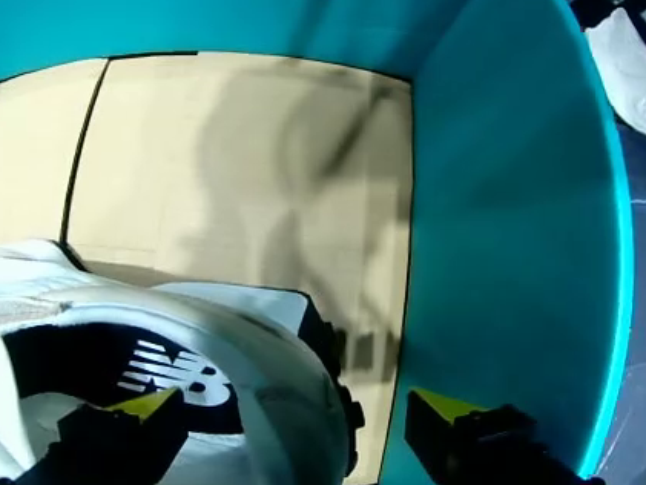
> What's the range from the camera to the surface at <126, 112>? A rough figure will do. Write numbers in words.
Seventeen centimetres.
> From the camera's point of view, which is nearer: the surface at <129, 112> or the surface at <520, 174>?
The surface at <520, 174>.
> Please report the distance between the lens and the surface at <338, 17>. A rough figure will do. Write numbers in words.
Fifteen centimetres.
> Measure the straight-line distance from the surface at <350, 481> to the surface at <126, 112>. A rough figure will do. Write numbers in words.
Twenty-eight centimetres.
